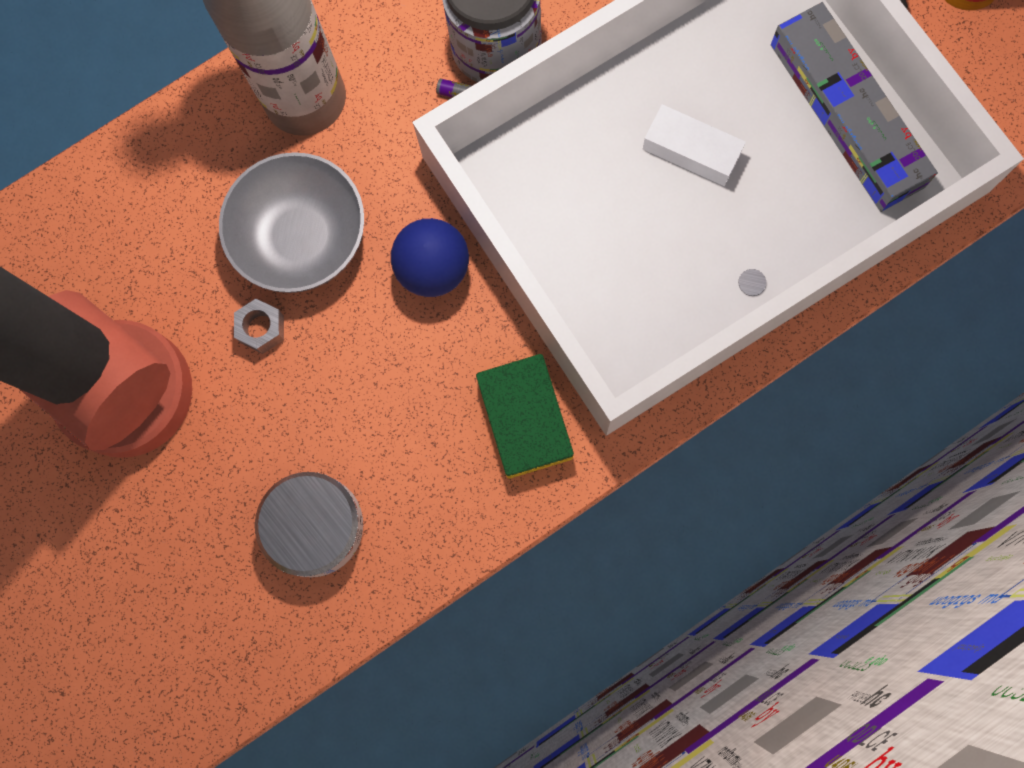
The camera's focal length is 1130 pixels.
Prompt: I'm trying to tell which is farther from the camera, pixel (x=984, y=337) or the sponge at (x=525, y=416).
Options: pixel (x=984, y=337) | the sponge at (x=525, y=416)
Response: pixel (x=984, y=337)

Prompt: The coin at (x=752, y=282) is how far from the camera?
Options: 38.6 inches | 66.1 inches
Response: 38.6 inches

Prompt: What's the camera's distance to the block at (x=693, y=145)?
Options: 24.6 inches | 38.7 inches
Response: 38.7 inches

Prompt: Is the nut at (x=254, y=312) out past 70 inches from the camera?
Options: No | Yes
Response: No

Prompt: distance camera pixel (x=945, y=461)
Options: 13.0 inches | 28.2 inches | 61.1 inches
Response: 61.1 inches

